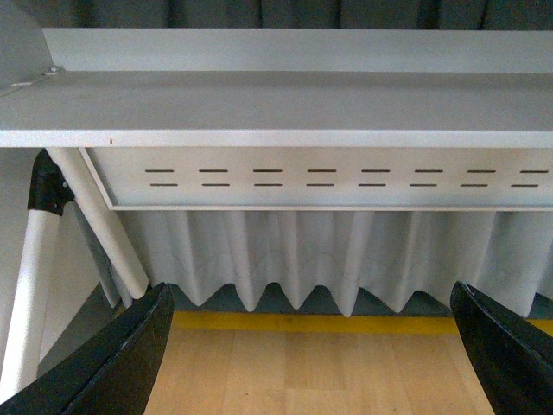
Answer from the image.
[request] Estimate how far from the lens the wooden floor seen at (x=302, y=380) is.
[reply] Maybe 27.0in.
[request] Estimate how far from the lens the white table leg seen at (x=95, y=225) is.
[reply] Maybe 21.7in.
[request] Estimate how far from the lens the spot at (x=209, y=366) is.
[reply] Maybe 28.2in.
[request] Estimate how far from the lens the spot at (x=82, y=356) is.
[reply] Maybe 2.8in.
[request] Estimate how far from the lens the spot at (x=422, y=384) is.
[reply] Maybe 26.4in.
